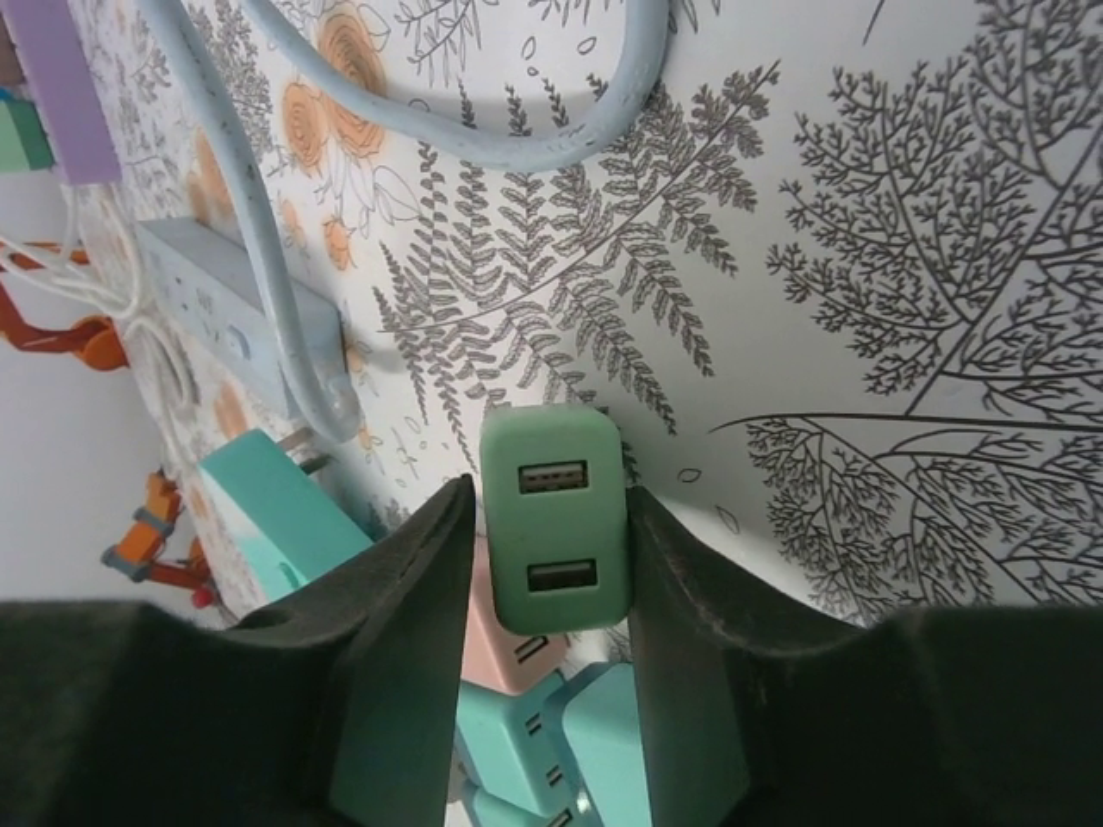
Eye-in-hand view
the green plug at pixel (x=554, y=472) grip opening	26 mm
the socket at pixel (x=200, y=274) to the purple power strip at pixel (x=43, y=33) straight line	260 mm
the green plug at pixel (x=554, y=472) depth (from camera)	128 mm
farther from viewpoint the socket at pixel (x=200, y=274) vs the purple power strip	The purple power strip
